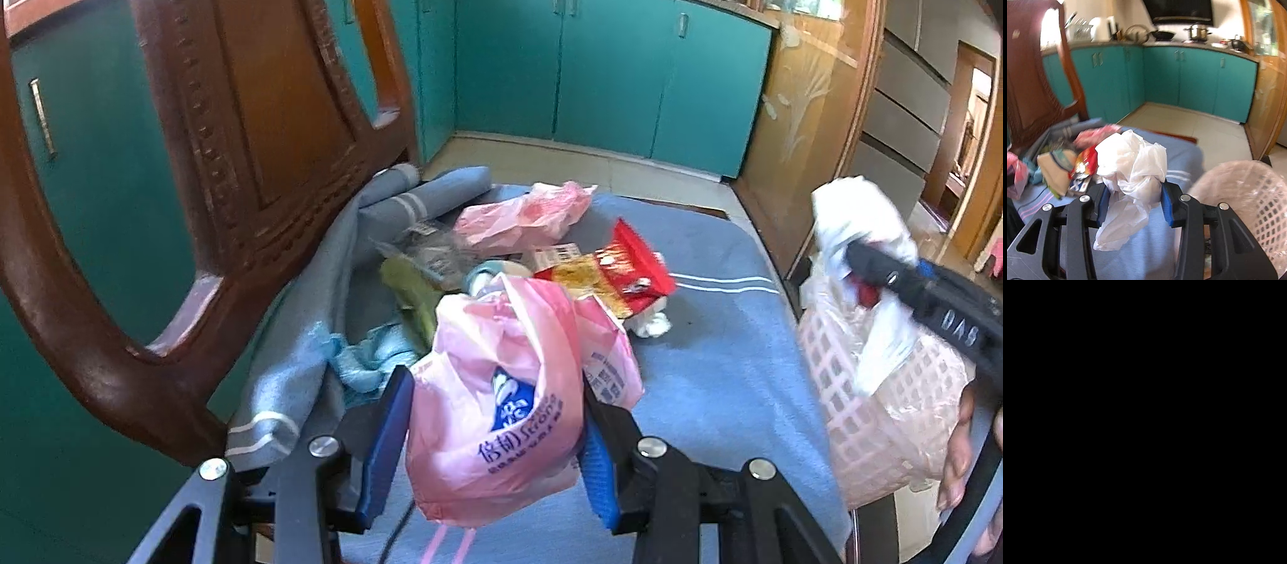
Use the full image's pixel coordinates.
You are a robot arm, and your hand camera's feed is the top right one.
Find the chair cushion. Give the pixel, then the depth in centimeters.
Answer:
[1183,157], 28.8 centimeters

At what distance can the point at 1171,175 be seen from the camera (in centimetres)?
25.2

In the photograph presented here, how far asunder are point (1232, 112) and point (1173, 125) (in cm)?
71.8

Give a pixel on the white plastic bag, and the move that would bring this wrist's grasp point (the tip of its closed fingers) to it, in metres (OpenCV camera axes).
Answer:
[1132,164], offset (-0.001, -0.019, -0.034)

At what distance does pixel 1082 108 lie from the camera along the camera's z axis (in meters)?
0.427

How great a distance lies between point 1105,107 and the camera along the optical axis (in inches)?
39.92

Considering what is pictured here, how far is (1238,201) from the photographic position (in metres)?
0.225

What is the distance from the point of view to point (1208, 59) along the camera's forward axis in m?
1.041

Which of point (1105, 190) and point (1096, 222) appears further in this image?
point (1105, 190)

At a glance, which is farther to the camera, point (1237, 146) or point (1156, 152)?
point (1237, 146)

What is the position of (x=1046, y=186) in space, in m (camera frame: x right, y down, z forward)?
(-0.232, 0.109, 0.230)

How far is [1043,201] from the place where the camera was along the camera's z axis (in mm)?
194

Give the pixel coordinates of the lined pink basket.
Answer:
(1267,206)

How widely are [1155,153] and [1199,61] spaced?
138.4 cm

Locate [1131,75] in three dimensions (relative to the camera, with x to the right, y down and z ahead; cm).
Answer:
(-15.0, -64.5, 119.9)

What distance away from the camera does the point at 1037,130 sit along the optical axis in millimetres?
281

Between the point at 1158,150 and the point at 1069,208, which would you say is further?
the point at 1158,150

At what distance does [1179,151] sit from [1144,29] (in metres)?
1.754

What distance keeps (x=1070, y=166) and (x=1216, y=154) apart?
991 mm

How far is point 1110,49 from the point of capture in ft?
2.763
